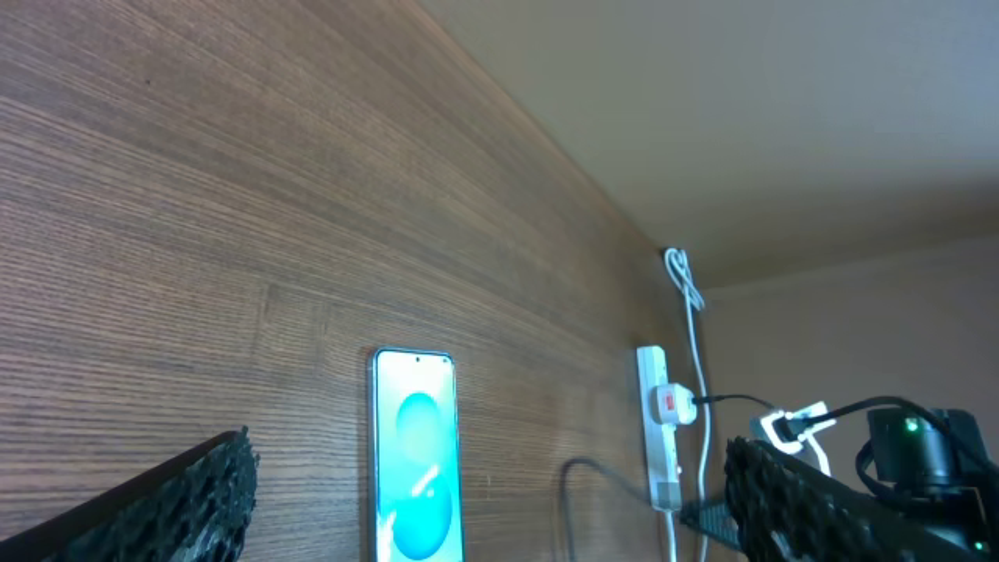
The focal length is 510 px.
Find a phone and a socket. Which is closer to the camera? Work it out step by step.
Phone: pixel (414, 384), depth ≈ 31.3 cm
Socket: pixel (661, 434), depth ≈ 64.1 cm
Depths: 31.3 < 64.1
Answer: phone
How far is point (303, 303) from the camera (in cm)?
26.9
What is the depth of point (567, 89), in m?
0.529
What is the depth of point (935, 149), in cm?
63.2
